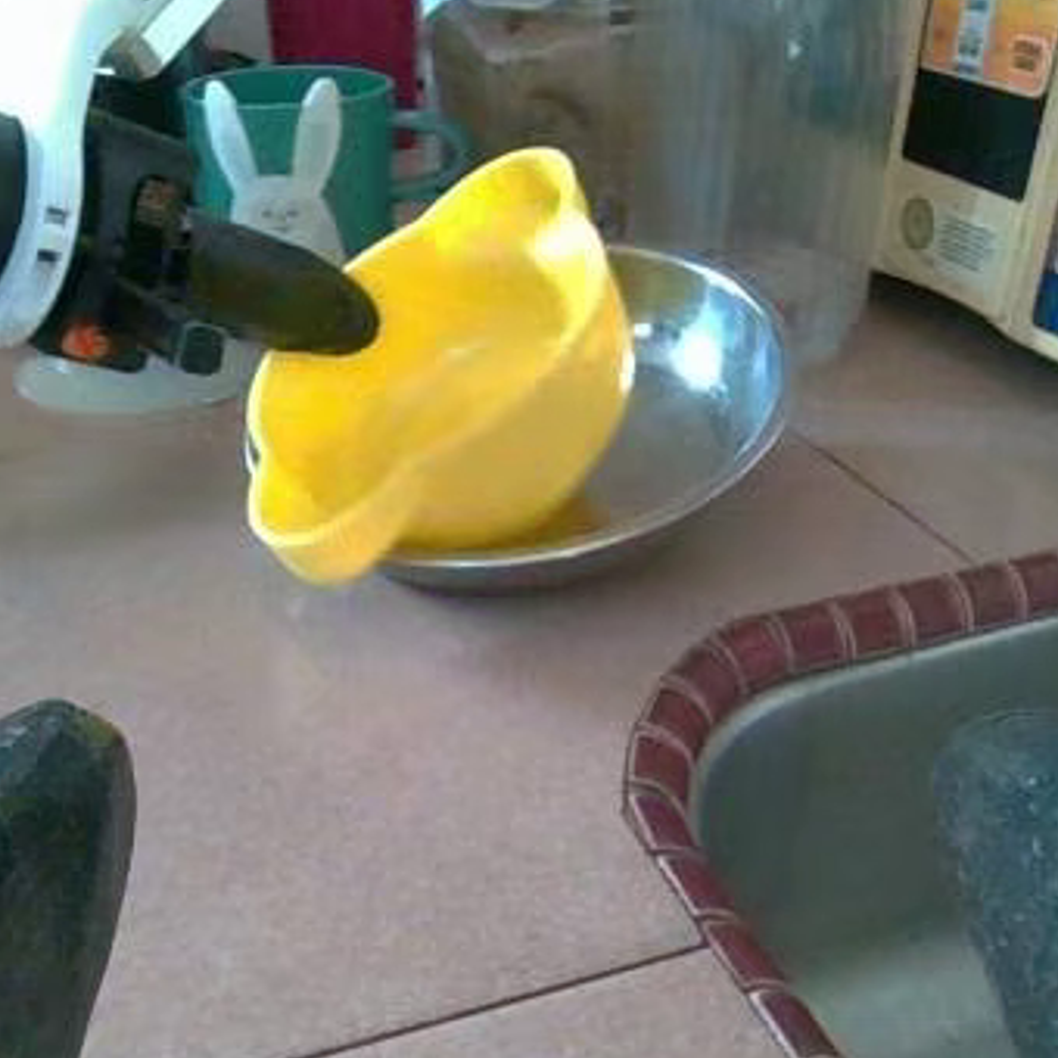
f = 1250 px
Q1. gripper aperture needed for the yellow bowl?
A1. 4.6 inches

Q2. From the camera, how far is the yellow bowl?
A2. 12.7 inches

